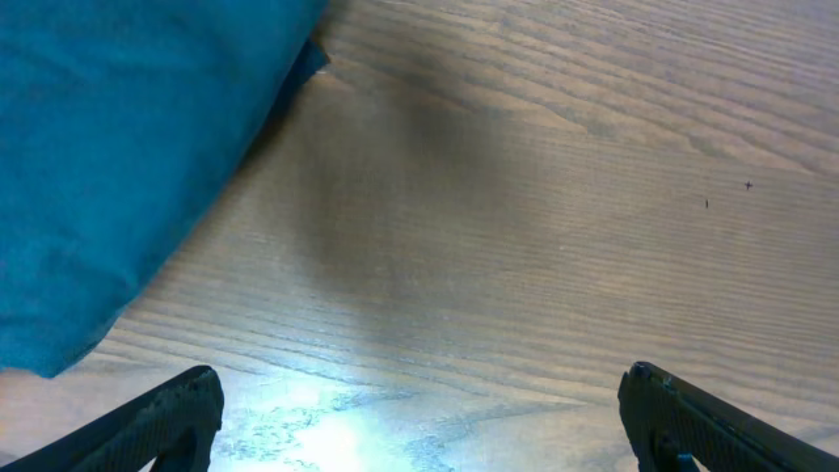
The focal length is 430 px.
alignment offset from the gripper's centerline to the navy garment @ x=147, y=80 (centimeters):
left 11.7, then up 5.3
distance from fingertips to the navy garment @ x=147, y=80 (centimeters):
17.6
